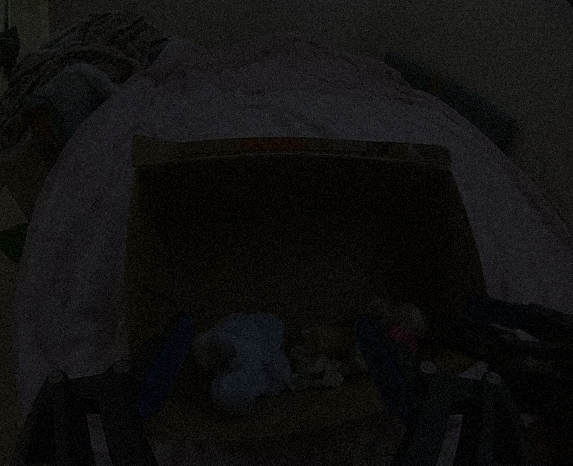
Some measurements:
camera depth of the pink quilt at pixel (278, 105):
652 millimetres
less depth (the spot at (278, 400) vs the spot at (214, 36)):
The spot at (278, 400)
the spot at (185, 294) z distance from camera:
227 millimetres
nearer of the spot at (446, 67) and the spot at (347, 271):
The spot at (347, 271)
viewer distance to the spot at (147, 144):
181 millimetres
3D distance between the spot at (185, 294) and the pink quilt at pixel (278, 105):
600 millimetres
